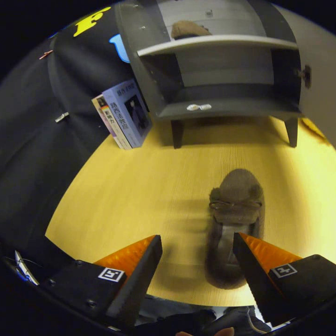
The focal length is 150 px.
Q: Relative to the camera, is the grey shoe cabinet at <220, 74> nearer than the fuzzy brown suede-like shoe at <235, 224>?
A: no
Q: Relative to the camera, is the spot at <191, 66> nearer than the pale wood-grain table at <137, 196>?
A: no
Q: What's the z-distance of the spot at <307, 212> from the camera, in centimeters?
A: 18.8 centimeters
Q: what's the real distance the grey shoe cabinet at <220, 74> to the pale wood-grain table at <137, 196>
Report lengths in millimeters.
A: 559 millimeters
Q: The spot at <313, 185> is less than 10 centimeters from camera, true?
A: no
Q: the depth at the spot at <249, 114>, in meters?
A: 0.279 meters
